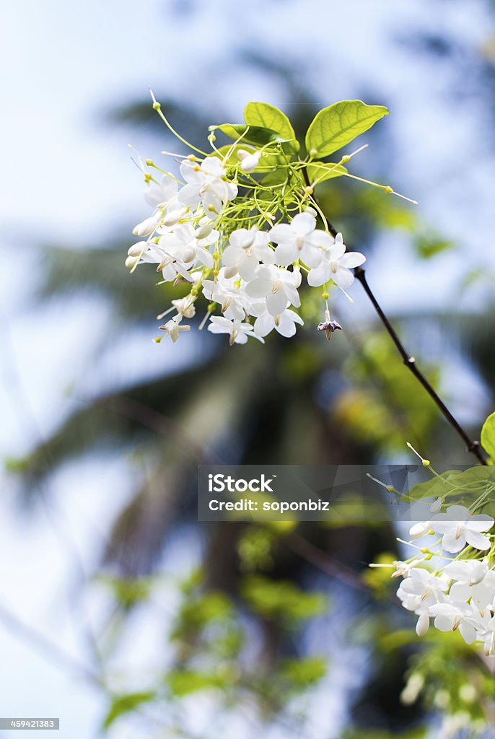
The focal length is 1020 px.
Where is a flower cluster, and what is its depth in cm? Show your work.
Location: (237, 249)
Opposite edges: (146, 198), (345, 289)
Size in the image = sqrt((345 - 146)^2 + (289 - 198)^2) = 219 px
Physical size ≈ 6.6 cm
Depth = focal length * physical size / size in the image = 1020 * 6.6 / 219 = 30.7 cm
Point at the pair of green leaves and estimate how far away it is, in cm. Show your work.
Location: (317, 132)
Opposite edges: (213, 129), (387, 115)
Size in the image = sqrt((387 - 213)^2 + (129 - 115)^2) = 175 px
Physical size ≈ 5.4 cm
Depth = focal length * physical size / size in the image = 1020 * 5.4 / 175 = 31.5 cm
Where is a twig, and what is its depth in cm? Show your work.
Location: (405, 353)
Opposite edges: (303, 169), (485, 464)
Size in the image = sqrt((485 - 303)^2 + (464 - 169)^2) = 347 px
Physical size ≈ 10.6 cm
Depth = focal length * physical size / size in the image = 1020 * 10.6 / 347 = 31.2 cm
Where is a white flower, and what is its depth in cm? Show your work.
Location: (422, 595)
Opposite edges: (418, 636), (424, 570)
Size in the image = sqrt((424 - 418)^2 + (636 - 570)^2) = 66 px
Physical size ≈ 2.0 cm
Depth = focal length * physical size / size in the image = 1020 * 2.0 / 66 = 30.9 cm
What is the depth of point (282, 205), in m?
0.310
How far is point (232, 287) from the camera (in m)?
0.316
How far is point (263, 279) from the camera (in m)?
0.294
